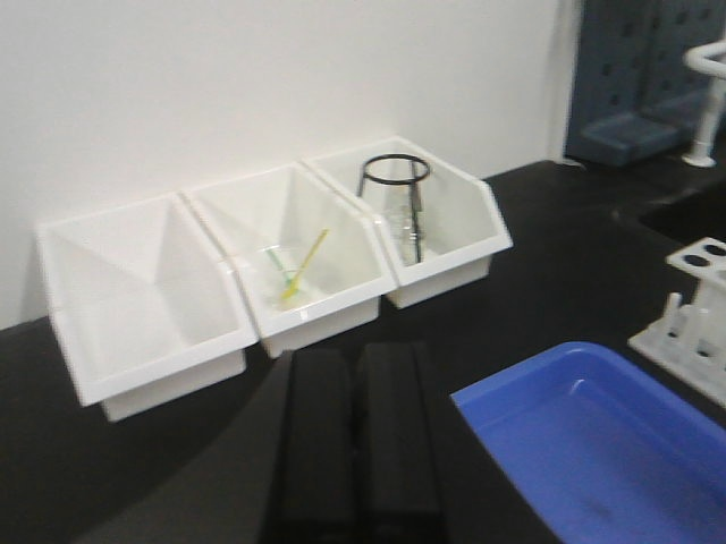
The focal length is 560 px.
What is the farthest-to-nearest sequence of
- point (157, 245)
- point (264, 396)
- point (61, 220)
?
1. point (157, 245)
2. point (61, 220)
3. point (264, 396)

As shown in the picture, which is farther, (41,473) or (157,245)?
(157,245)

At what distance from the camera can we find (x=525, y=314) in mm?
631

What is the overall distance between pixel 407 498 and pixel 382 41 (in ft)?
2.343

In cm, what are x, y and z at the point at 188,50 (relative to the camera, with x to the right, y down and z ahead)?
(-17.5, -21.2, 60.8)

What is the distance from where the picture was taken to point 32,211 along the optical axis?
59.9 centimetres

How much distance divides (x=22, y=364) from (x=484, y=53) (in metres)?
0.708

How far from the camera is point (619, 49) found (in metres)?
0.919

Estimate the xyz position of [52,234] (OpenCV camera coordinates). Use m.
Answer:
(-0.319, -0.013, 0.603)

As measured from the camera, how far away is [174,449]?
494 mm

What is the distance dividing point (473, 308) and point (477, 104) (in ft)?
1.175

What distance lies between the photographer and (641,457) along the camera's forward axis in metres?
0.471

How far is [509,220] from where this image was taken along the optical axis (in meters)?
0.814

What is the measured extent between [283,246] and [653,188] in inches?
22.91

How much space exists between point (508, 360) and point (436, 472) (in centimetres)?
52.1

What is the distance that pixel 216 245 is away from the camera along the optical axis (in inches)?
22.42

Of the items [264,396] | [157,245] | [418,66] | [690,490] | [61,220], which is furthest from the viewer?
[418,66]

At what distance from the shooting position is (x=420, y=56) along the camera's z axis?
76.2 cm

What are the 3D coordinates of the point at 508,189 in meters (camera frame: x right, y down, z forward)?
(0.251, -0.090, 0.894)

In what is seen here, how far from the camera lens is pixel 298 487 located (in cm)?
7.8

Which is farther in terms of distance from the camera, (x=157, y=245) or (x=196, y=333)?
(x=157, y=245)

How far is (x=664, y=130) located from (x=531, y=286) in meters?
0.474
